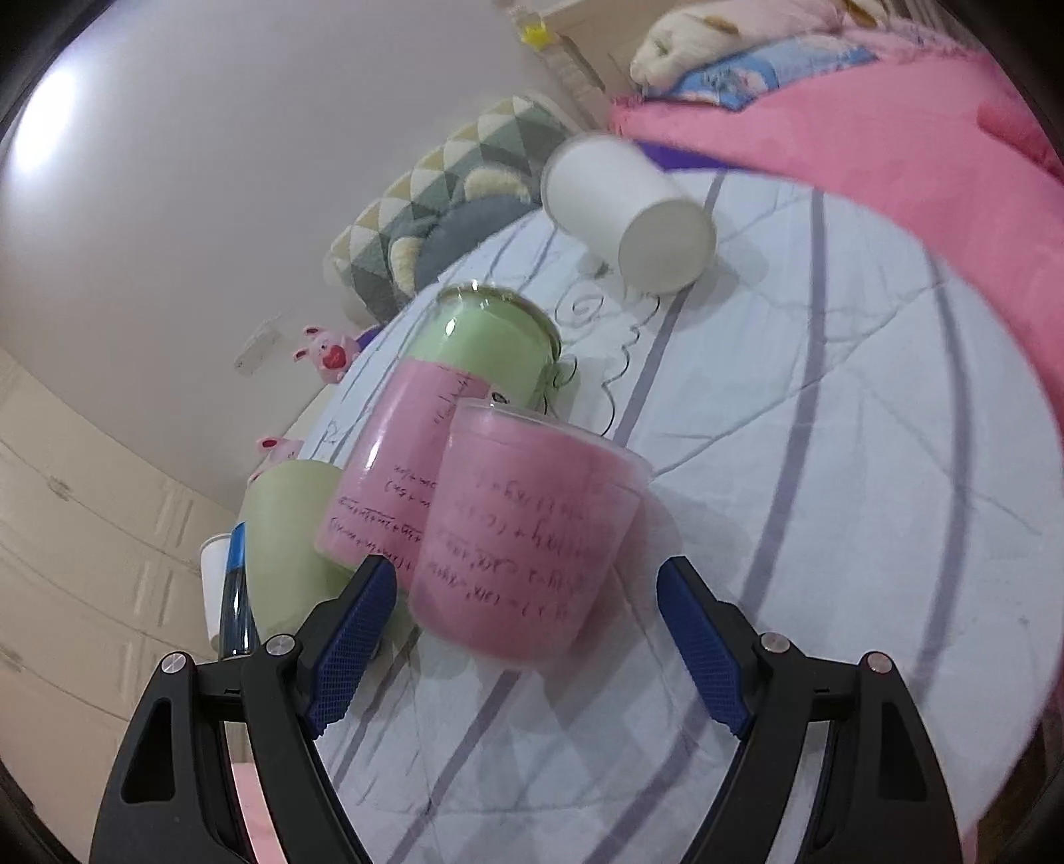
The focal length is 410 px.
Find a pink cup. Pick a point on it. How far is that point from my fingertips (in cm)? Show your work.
Where the fingertips would meet: pixel (528, 567), depth ≈ 12.9 cm
Pink cup: pixel (537, 502), depth ≈ 9.8 cm
Ahead = object depth - fingertip depth = 9.8 - 12.9 = -3.1 cm
Right of the fingertips ≈ 0.2 cm
Down from the fingertips ≈ -2.5 cm
Straight-line distance = sqrt(ahead^2 + right^2 + down^2) = sqrt((-3.1)^2 + 0.2^2 + (-2.5)^2) = 4.0 cm
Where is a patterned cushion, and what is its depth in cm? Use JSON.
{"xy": [515, 136], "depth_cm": 72.3}
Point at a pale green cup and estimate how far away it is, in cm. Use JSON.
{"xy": [282, 511], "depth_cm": 18.0}
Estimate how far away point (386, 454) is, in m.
0.143
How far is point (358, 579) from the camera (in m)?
0.097
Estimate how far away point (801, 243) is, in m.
0.137
